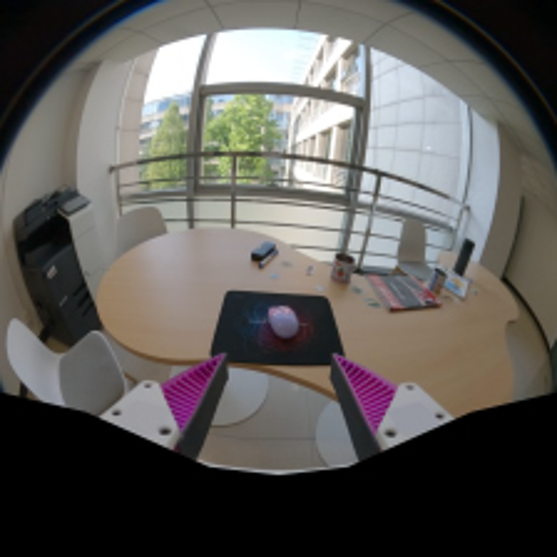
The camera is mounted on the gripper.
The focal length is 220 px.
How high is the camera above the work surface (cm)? Around 38.5cm.
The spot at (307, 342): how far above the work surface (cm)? Around 0.0cm.
